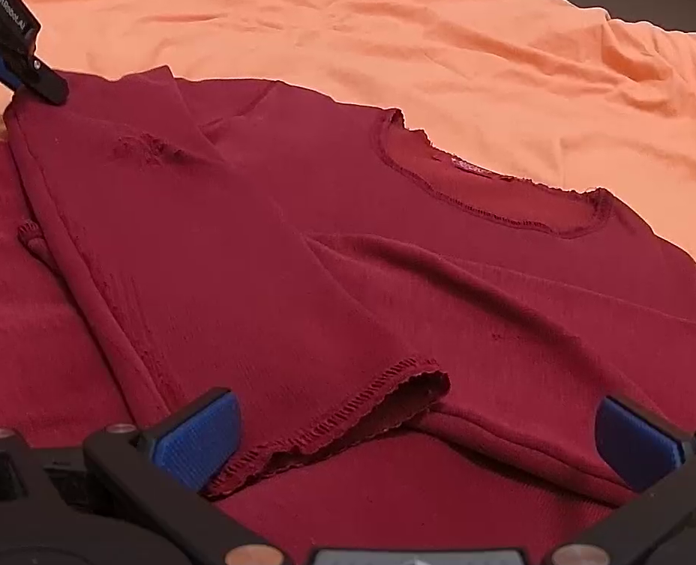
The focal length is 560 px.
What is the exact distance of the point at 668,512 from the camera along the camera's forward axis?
0.06 m

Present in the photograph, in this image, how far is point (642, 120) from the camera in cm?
57.5

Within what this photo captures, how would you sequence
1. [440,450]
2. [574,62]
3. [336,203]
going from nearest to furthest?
1. [440,450]
2. [336,203]
3. [574,62]

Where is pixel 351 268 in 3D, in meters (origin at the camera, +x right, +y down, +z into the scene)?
(0.001, -0.006, 0.239)

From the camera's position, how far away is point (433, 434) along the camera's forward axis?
0.528 feet

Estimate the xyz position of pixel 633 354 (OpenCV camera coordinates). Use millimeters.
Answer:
(120, 32, 213)

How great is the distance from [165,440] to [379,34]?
695 millimetres

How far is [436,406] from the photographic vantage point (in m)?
0.16

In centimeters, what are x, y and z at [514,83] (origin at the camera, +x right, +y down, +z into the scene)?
(19.5, -24.0, 61.6)

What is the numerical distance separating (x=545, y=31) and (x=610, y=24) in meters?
0.10

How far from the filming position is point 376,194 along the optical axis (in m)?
0.30

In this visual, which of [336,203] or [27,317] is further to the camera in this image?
[336,203]

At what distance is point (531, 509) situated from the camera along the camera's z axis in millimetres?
145

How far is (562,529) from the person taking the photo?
14.0 cm

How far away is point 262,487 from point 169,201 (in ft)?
0.53

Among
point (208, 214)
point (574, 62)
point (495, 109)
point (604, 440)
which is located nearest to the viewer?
point (604, 440)

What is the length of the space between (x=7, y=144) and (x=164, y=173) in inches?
3.90

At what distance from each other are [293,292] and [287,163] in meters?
0.13

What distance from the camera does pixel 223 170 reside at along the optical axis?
11.30 inches

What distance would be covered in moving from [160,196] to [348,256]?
9.6 cm

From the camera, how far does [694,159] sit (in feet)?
1.62

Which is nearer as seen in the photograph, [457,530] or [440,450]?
[457,530]

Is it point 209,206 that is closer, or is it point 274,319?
point 274,319
